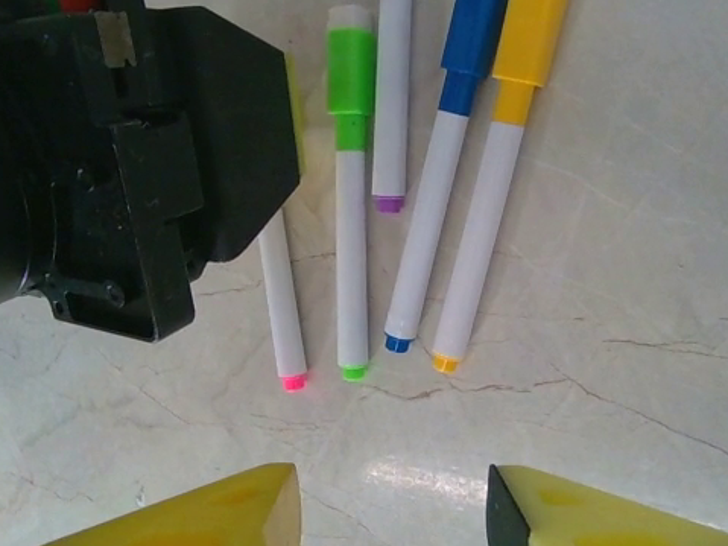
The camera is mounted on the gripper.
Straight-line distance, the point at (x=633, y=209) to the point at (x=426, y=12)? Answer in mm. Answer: Roughly 81 millimetres.
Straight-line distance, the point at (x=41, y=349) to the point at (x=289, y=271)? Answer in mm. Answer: Roughly 164 millimetres.
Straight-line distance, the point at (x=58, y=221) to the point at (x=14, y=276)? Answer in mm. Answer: Roughly 14 millimetres.
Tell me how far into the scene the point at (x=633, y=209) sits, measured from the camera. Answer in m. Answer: Roughly 0.15 metres.
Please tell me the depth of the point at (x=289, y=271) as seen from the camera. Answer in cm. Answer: Roughly 21 centimetres.
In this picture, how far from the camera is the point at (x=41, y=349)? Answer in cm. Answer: Roughly 30 centimetres.
